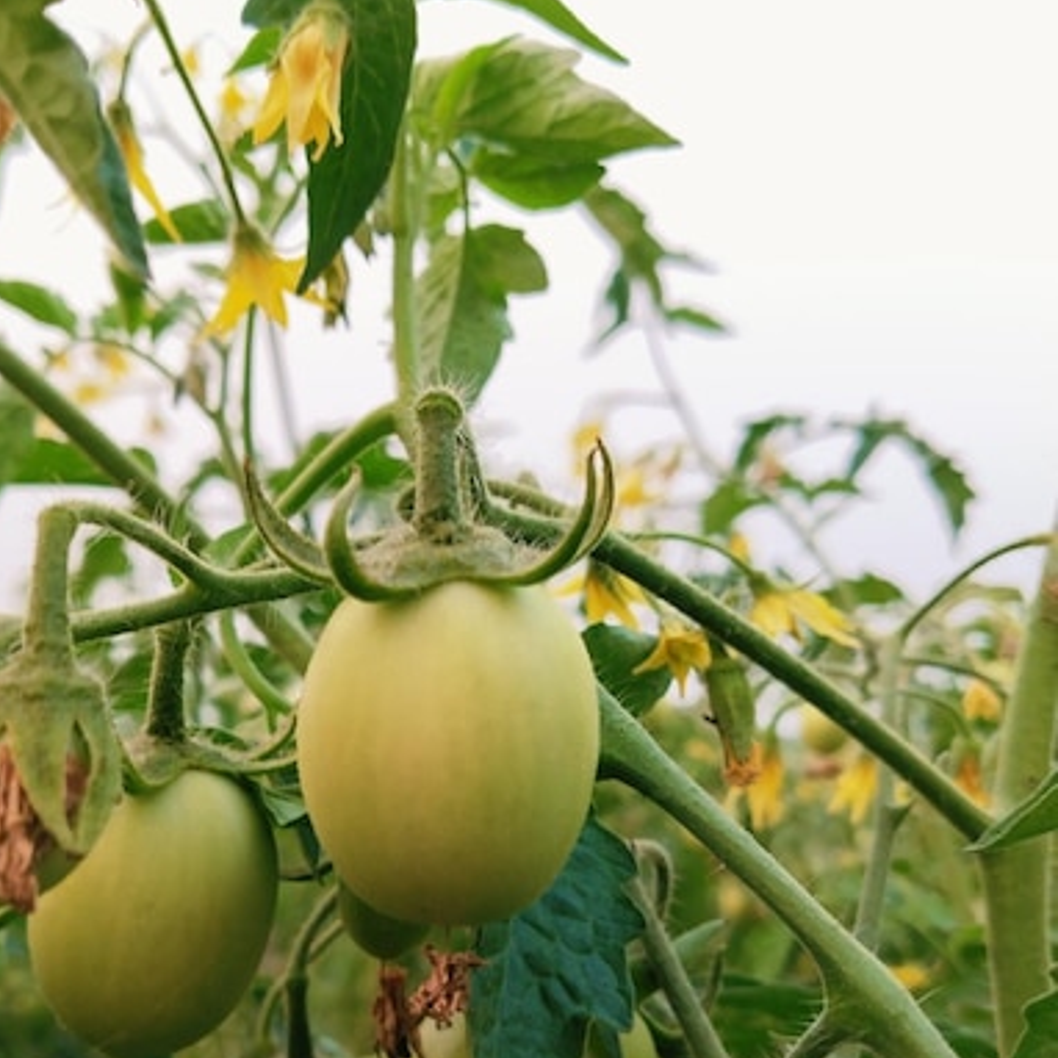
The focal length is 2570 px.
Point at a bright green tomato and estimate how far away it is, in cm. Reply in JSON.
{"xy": [450, 749], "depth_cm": 32.8}
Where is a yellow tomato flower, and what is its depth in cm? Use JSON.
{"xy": [308, 84], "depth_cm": 42.0}
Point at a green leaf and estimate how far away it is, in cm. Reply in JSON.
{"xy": [372, 34], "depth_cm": 42.0}
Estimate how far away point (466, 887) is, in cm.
33.5
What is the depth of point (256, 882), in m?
0.385
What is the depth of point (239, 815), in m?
0.385
